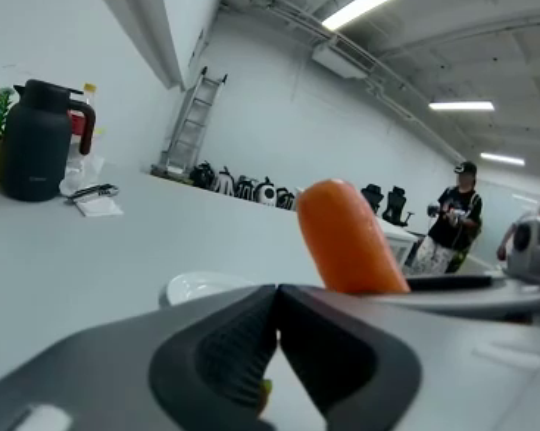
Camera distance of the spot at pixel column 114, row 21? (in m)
Estimated at 0.578 metres.
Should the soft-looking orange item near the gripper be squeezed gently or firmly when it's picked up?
Gently
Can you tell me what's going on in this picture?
A dark gripper is close to a rounded orange object at a white table in a large white-walled room, with a ladder, chairs and a person in a cap in the background.
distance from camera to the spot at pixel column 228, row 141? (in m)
Roughly 3.314 metres.
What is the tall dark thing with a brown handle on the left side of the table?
It looks like a dark jug or thermal carafe with a lid.
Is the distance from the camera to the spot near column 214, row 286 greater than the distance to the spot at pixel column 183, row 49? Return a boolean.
false
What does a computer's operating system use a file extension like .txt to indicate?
The type of file
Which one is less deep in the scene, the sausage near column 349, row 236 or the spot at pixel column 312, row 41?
The sausage near column 349, row 236, I think.
